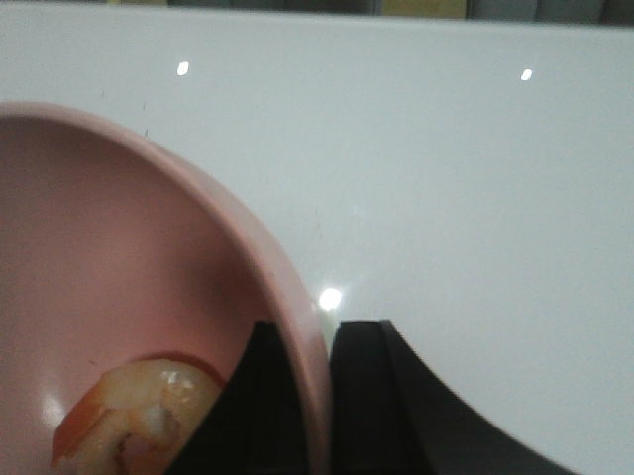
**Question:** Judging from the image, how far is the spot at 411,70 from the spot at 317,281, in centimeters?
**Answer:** The distance is about 24 centimeters.

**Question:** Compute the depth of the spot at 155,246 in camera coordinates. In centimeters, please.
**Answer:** Roughly 15 centimeters.

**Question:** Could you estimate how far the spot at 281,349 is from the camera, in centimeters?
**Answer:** 10 centimeters.

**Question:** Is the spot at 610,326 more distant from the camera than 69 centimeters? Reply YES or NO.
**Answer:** NO

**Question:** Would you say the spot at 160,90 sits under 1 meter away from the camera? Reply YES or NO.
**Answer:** YES

